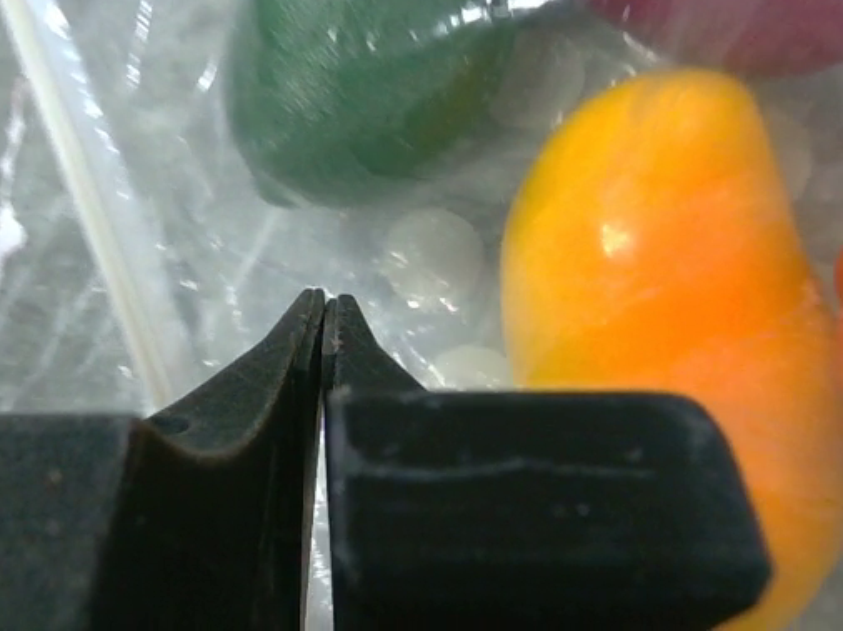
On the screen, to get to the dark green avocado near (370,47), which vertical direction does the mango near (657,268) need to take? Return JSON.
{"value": "up"}
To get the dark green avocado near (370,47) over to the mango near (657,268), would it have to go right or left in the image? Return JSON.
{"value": "right"}
